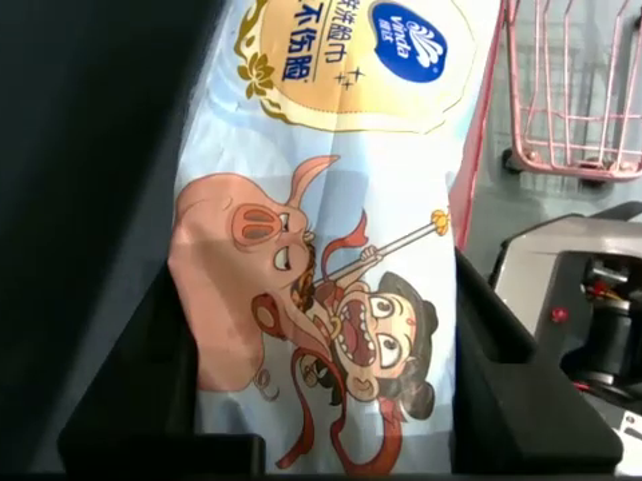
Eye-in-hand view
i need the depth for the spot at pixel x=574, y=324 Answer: 91.3 cm
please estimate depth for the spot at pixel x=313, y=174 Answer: 9.4 cm
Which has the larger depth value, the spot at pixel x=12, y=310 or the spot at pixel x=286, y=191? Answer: The spot at pixel x=12, y=310
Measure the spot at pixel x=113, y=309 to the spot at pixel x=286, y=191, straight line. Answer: 16.0 cm
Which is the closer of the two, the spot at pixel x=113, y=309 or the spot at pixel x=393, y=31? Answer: The spot at pixel x=393, y=31
